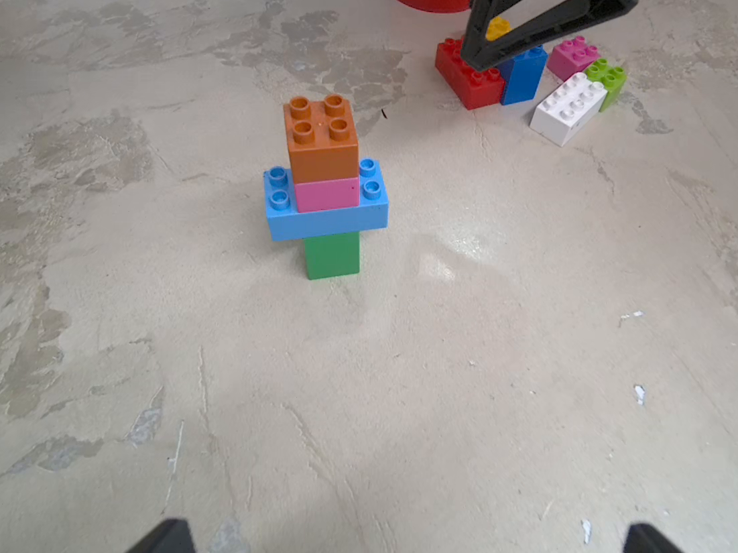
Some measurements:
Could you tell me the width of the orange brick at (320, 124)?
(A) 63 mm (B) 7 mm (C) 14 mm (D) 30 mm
D
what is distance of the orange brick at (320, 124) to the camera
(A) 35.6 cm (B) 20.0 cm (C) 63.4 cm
B
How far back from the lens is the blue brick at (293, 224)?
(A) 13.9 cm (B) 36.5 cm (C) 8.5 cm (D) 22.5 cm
D
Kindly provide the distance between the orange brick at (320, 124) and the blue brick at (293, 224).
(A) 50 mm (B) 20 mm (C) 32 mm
A
